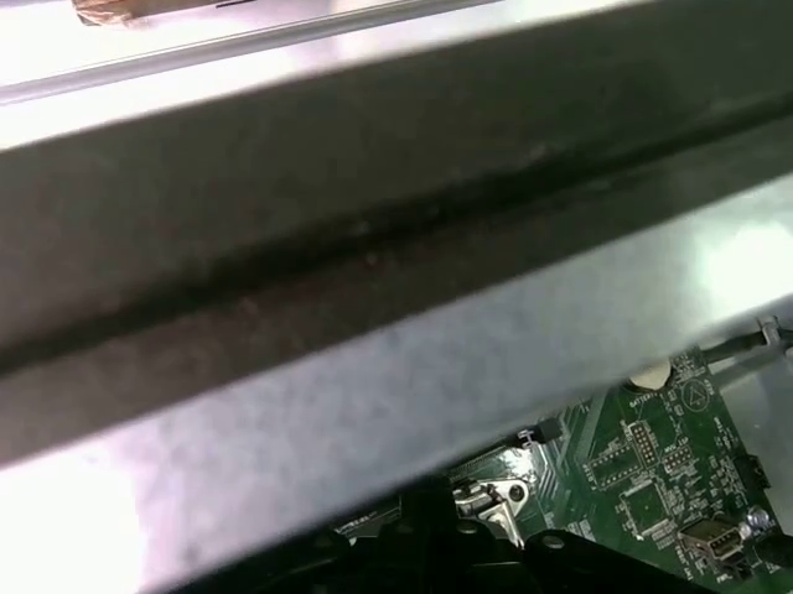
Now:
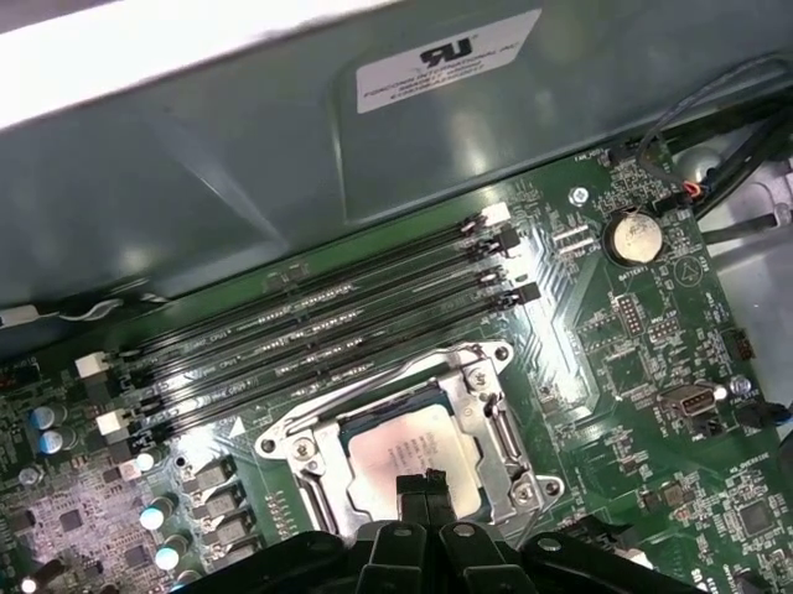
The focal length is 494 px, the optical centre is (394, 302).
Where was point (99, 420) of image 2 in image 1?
out of view
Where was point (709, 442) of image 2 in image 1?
[736, 583]
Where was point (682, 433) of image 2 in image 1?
[706, 574]
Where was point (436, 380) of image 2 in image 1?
hidden
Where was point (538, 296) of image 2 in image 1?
[557, 434]
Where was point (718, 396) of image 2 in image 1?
[744, 535]
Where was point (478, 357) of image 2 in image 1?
[493, 499]
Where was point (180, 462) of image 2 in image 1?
out of view
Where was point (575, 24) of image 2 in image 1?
moved
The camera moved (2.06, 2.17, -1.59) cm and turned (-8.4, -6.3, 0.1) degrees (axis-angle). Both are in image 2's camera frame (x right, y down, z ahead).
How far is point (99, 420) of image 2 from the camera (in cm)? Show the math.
Same point in image 1: out of view, so can't triangulate
Depth by eye ≈ 16.0 cm
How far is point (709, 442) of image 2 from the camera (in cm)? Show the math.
Same point in image 1: (736, 583)
Lens distortion: small
Without the rotation = (736, 583) rotated by (8.4, 6.3, -0.1) degrees = (795, 512)
Parallax in x = 795 - 709 = 86 px
Pixels from centre = 795 - 394 = 401 px
Depth = (focal length * move right - pixels from centre * move ahead) / parallax = (494 * 2.06 - 401 * (-1.59)) / 86 = (1017.64 - (-637.59)) / 86 = 1655.23 / 86 = 19.2 cm
